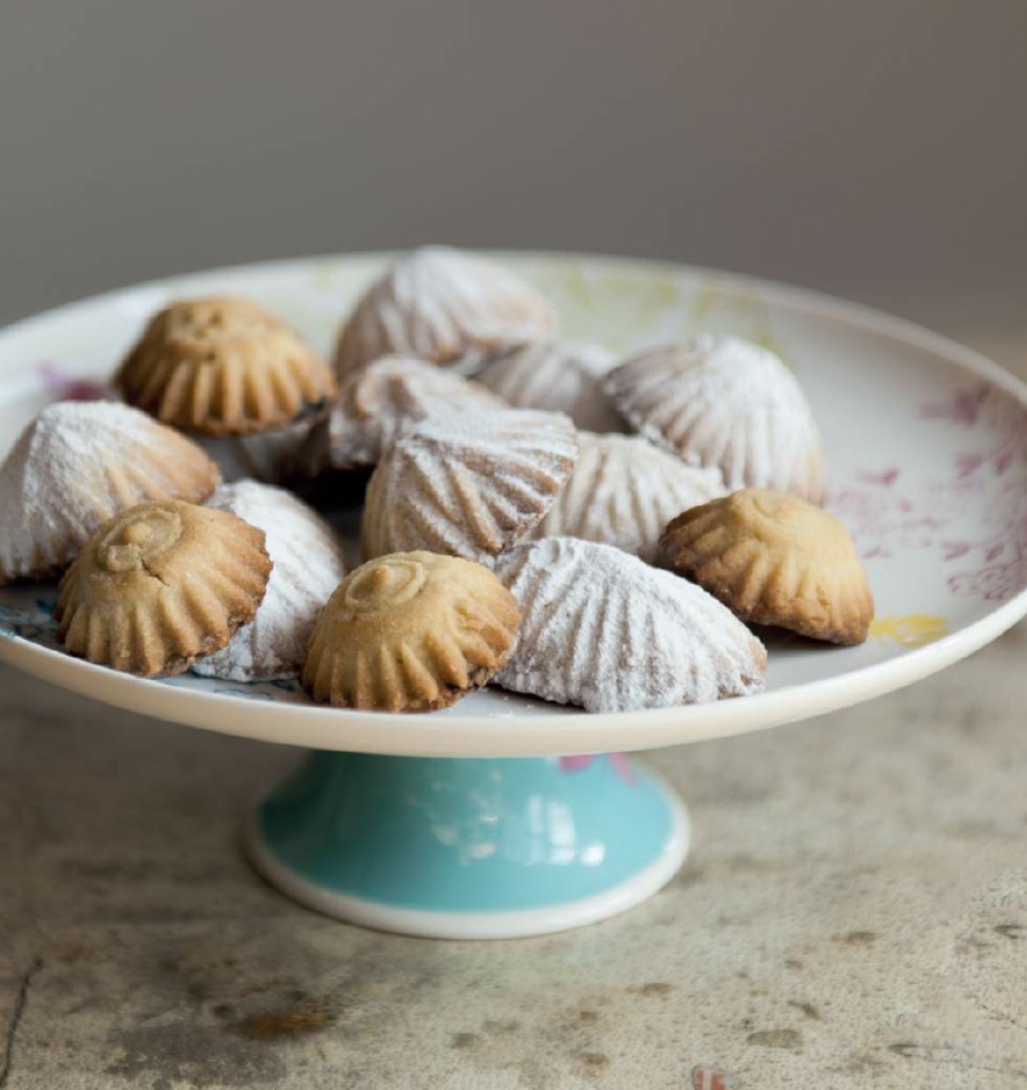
Q1. camera to pixel (548,271) distance pls
Use centimetres.
A1. Pixel (548,271) sits about 75.1 cm away.

Q2. camera to the maamoul cookie near (619,633) distance pls
Use centimetres.
A2. The maamoul cookie near (619,633) sits about 54.9 cm away.

Q3. camera to pixel (480,286) distance pls
Use centimetres.
A3. Pixel (480,286) sits about 68.3 cm away.

Q4. camera to pixel (576,872) distance pls
Use centimetres.
A4. Pixel (576,872) sits about 62.7 cm away.

Q5. camera to pixel (1015,854) distance pls
Use centimetres.
A5. Pixel (1015,854) sits about 65.2 cm away.

